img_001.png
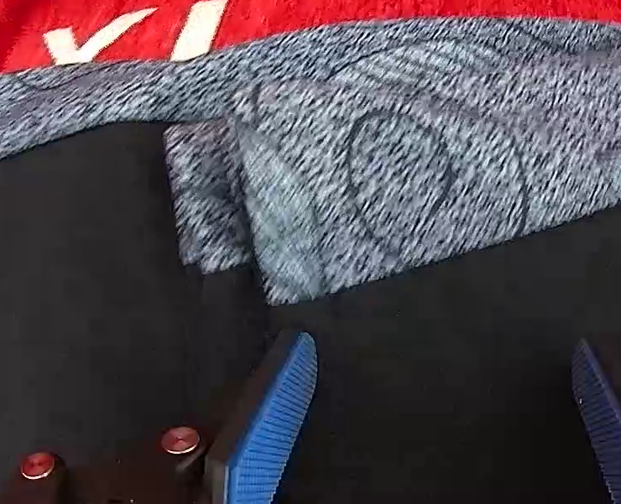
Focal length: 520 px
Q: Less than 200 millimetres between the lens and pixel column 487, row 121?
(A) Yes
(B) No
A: A
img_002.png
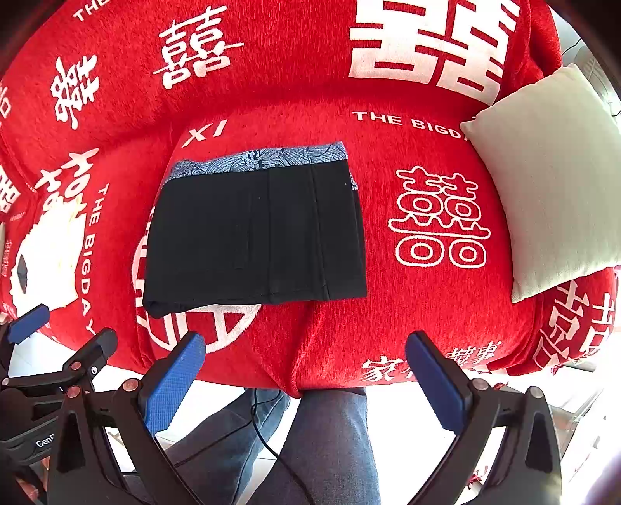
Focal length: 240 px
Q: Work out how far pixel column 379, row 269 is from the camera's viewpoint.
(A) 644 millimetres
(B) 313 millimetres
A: B
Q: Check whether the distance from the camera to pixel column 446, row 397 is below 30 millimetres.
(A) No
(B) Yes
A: A
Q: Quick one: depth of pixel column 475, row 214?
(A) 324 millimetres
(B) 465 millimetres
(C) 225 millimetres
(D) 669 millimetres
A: A
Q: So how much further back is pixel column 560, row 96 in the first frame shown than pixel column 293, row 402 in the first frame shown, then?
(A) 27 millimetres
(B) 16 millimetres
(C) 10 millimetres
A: A
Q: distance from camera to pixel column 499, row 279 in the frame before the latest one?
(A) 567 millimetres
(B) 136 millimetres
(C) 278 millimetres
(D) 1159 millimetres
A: B
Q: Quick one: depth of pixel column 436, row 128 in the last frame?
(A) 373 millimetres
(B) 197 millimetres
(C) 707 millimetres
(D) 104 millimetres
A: A
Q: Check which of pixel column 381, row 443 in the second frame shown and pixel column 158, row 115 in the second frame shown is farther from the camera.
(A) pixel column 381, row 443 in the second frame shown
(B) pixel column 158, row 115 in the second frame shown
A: A
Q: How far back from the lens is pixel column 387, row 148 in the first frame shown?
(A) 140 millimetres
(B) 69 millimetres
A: A
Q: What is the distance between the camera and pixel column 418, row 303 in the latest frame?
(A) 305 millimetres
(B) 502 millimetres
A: A
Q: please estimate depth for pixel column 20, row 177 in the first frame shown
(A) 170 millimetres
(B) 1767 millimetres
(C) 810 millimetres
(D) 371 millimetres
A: A
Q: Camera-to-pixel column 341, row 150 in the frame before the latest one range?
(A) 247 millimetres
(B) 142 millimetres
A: B
